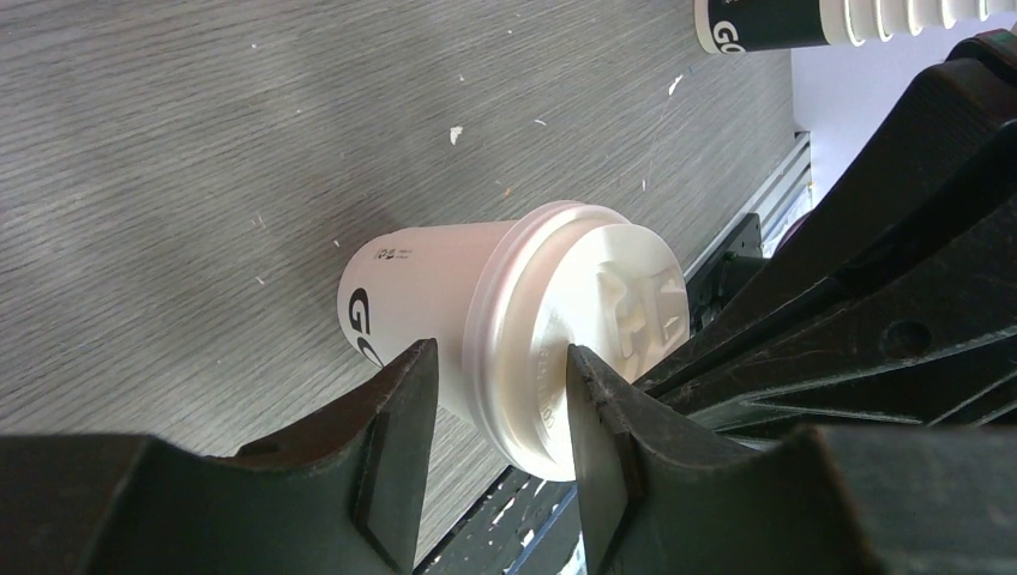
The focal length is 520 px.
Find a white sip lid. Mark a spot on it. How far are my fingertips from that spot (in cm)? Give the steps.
Where the fingertips would meet: at (499, 353), depth ≈ 14.9 cm
White sip lid: at (581, 284), depth ≈ 14.9 cm
Forward = object depth - fingertip depth = 14.9 - 14.9 = 0.0 cm
Right of the fingertips ≈ 2.3 cm
Down from the fingertips ≈ -2.0 cm
Straight-line distance = sqrt(forward^2 + right^2 + down^2) = sqrt(0.0^2 + 2.3^2 + (-2.0)^2) = 3.0 cm
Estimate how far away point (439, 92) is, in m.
0.247
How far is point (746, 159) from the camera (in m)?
0.531
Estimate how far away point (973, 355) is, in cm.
11.9
